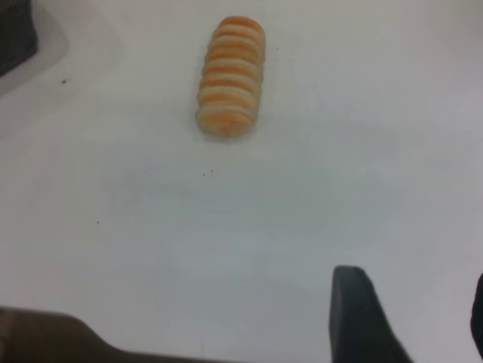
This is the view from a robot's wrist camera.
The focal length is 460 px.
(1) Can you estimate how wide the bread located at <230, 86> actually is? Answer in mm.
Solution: About 61 millimetres
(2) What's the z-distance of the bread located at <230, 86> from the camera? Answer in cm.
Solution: About 46.4 centimetres
